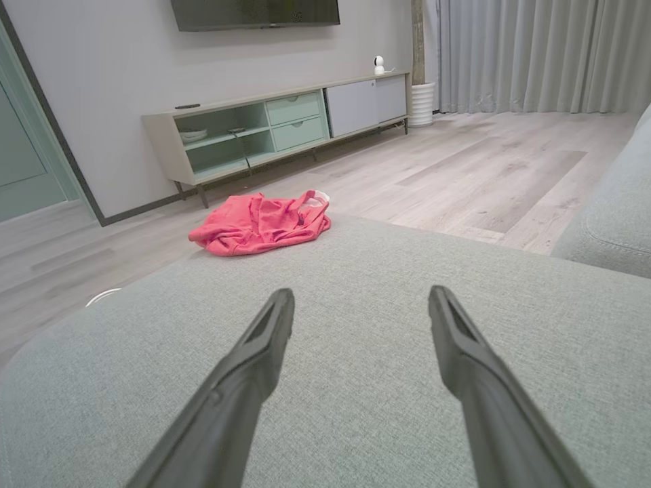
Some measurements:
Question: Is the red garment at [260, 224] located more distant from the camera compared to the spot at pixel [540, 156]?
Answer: No.

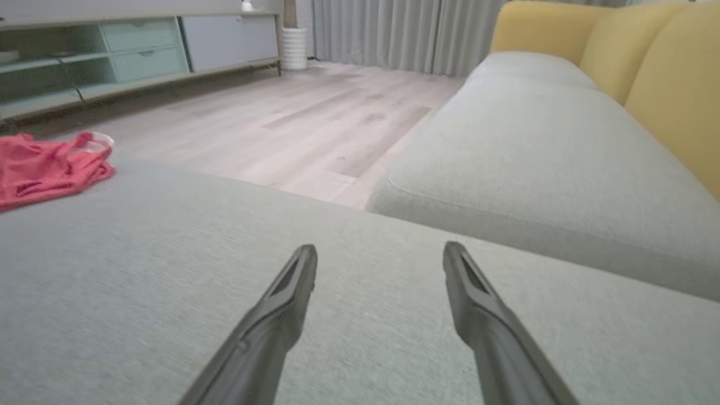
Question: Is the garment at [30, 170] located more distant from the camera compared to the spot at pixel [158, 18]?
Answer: No.

